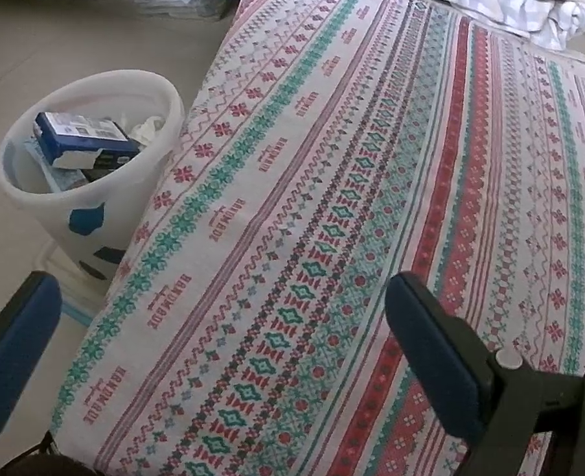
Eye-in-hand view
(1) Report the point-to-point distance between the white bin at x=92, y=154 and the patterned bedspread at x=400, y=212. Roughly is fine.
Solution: About 0.26 meters, straight-line.
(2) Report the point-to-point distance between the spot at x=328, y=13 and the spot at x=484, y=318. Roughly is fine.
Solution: About 0.38 meters, straight-line.
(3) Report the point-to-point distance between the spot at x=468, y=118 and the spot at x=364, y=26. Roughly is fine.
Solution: About 0.17 meters, straight-line.
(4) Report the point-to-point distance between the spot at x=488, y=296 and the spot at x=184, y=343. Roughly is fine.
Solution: About 0.20 meters, straight-line.
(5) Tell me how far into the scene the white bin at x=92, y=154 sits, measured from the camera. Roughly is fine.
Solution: It's roughly 0.31 meters from the lens.
